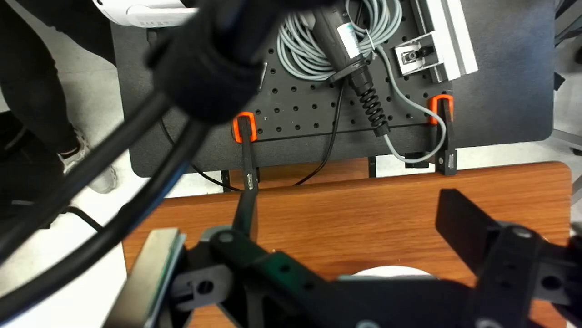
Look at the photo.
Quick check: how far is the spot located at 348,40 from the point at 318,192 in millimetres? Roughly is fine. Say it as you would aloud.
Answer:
one hundred ninety-nine millimetres
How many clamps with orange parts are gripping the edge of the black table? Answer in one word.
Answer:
Two
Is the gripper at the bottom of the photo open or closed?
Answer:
The gripper is open.
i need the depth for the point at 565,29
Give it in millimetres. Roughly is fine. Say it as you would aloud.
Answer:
eight hundred ninety-seven millimetres
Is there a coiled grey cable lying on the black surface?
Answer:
Yes, a coiled grey cable is lying on it.
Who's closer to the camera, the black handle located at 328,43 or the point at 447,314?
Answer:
the point at 447,314
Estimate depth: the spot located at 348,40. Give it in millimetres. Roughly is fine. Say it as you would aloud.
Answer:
four hundred seventeen millimetres
